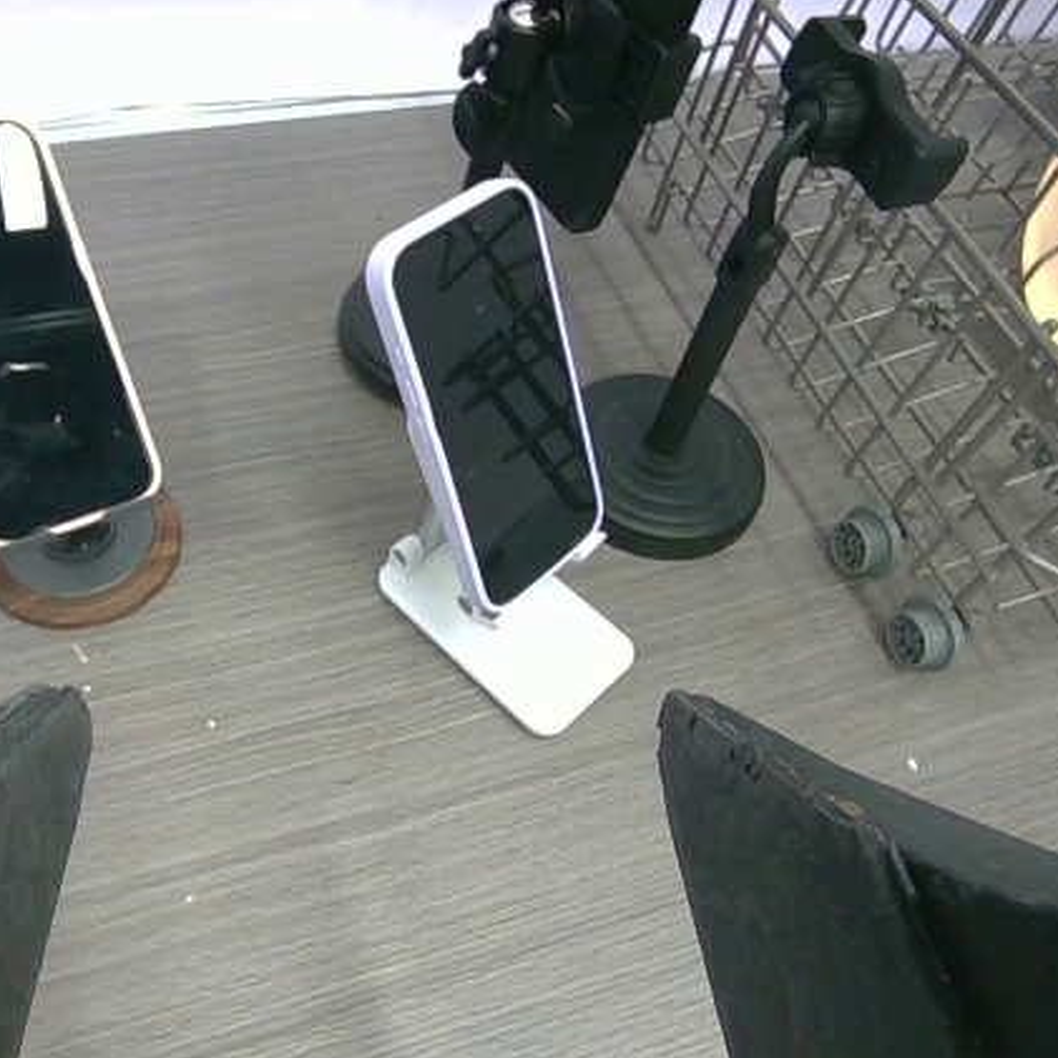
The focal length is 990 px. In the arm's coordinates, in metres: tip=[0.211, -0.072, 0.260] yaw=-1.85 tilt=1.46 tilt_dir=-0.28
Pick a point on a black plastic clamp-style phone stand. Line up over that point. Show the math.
Black plastic clamp-style phone stand: pixel (679, 468)
Spot straight below the gripper: (332, 1017)
Offset right in the image ~ 0.162 m
Offset up in the image ~ 0.247 m
Image right, in the arm's axes = (cos(yaw), sin(yaw)) = (cos(-1.85), sin(-1.85)) = (-0.276, -0.961)
Image up, in the arm's axes = (-sin(yaw), cos(yaw)) = (0.961, -0.276)
Move = offset right * image right + offset up * image up = 0.162 * (-0.276, -0.961) + 0.247 * (0.961, -0.276) = (0.193, -0.224) m
Target = tip + move = (0.211, -0.072) + (0.193, -0.224) = (0.404, -0.296) m
Length of the move = sqrt(0.193**2 + (-0.224)**2) = 0.296 m
Already lined up (within 0.02 m)? 0.296 >= 0.02, so no
